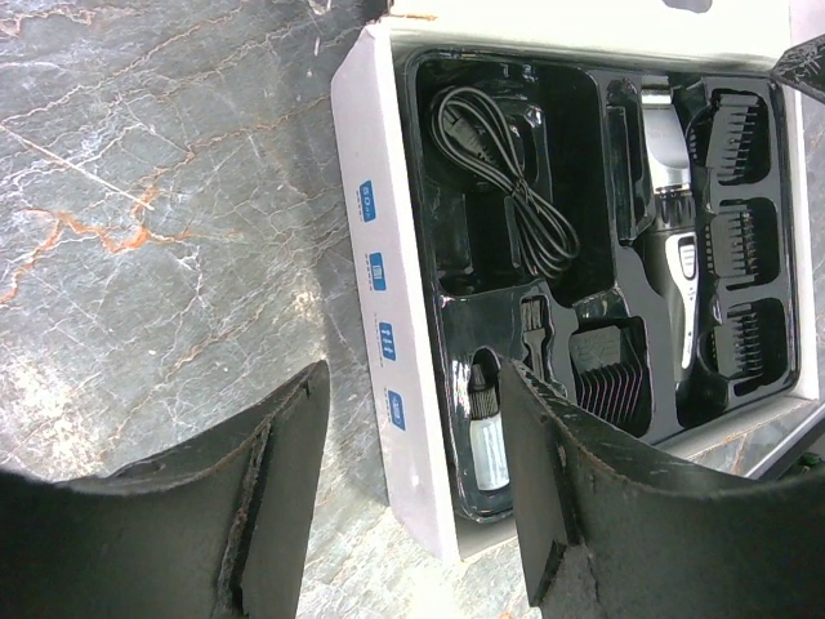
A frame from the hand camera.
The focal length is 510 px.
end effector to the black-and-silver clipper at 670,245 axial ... 11 cm
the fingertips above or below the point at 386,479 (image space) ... Above
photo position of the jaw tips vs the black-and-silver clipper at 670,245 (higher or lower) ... Lower
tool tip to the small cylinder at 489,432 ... 7 cm
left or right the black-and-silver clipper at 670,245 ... Right
